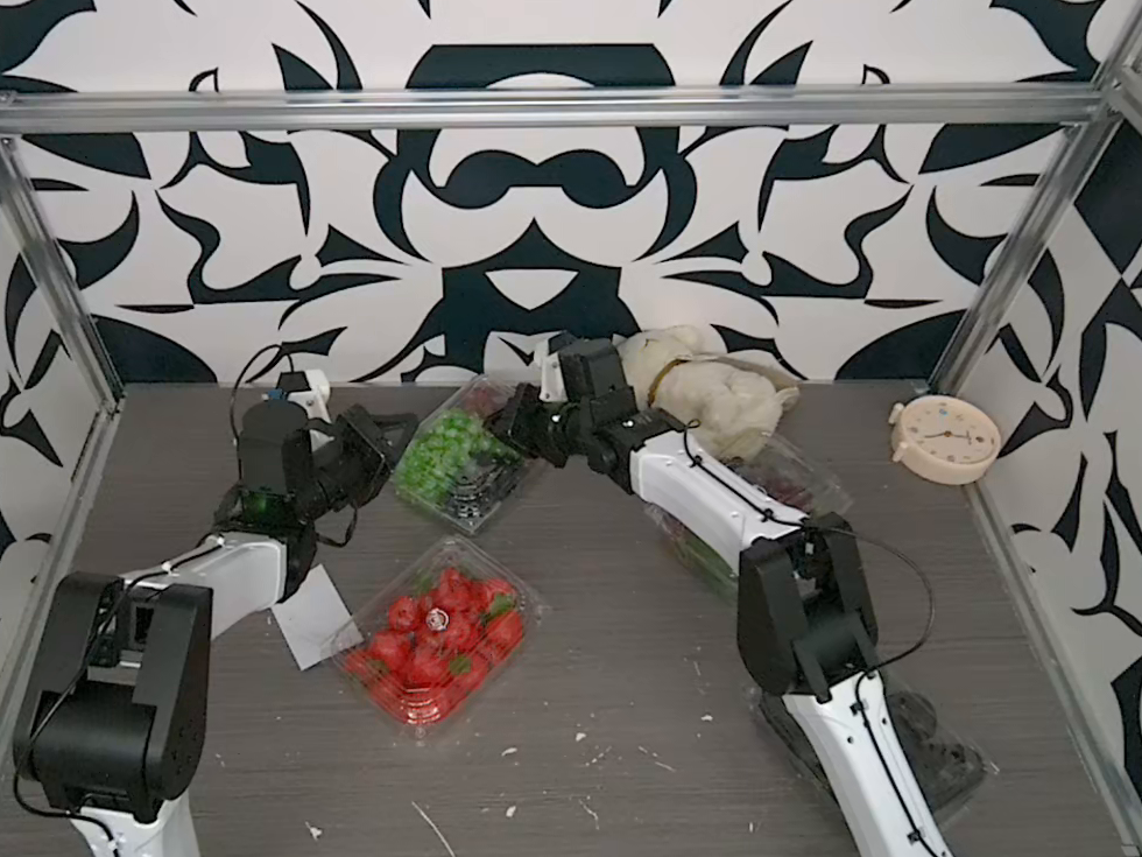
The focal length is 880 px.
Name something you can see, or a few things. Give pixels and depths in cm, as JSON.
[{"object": "strawberry clamshell box", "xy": [459, 623], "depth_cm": 91.4}]
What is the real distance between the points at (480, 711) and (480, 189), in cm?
59.8
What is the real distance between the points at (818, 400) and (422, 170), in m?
0.60
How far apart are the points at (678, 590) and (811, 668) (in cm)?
35.9
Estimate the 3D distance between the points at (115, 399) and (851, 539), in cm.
99.8
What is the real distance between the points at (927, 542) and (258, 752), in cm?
81.8
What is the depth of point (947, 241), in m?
1.10
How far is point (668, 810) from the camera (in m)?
0.87
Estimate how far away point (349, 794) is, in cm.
87.5
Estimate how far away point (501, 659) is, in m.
0.91
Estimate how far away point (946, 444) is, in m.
1.14
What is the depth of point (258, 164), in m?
1.01
